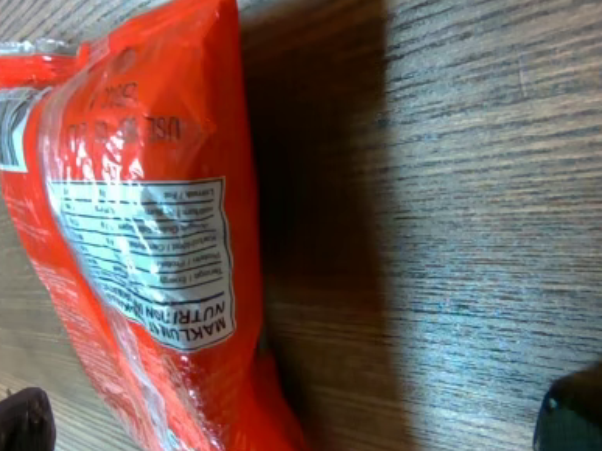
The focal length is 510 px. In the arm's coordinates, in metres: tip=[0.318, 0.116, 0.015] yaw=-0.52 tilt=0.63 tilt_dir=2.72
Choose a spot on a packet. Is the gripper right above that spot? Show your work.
Packet: pixel (119, 120)
Spot straight below the gripper: (373, 329)
Error right in the image ≈ -0.028 m
Error up in the image ≈ 0.053 m
Image right, in the arm's axes = (cos(yaw), sin(yaw)) = (cos(-0.52), sin(-0.52)) = (0.868, -0.497)
Image up, in the arm's axes = (-sin(yaw), cos(yaw)) = (0.497, 0.868)
Move = error right × image right + error up × image up = -0.028 × (0.868, -0.497) + 0.053 × (0.497, 0.868) = (0.002, 0.060) m
Goal = tip + move = (0.318, 0.116) + (0.002, 0.060) = (0.320, 0.176) m
Distance to move = √(0.002² + 0.060²) = 0.060 m
Lined up (within 0.02 m)? 0.060 ≥ 0.02, so no
